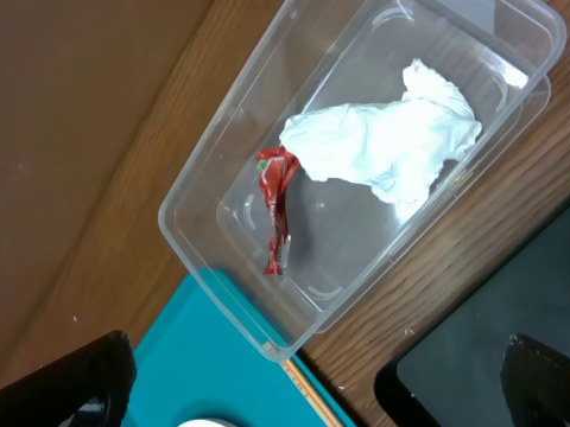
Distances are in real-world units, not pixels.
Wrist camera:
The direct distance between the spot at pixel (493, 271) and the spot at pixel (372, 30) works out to 25.2 cm.
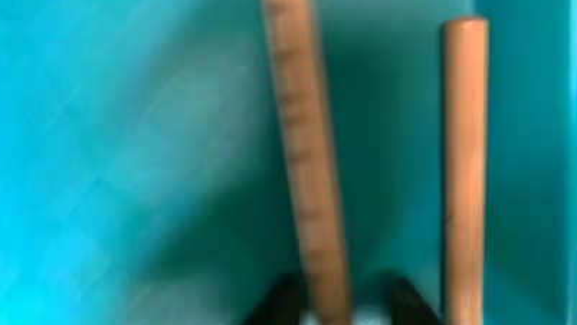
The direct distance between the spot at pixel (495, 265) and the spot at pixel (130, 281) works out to 7.5 cm.
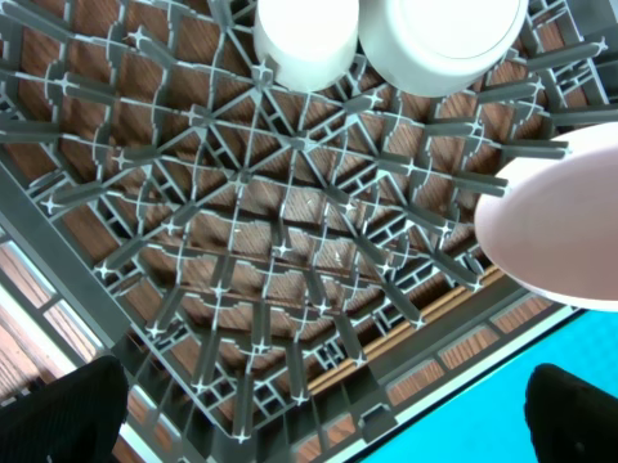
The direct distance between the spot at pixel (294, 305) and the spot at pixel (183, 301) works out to 9.8 cm.
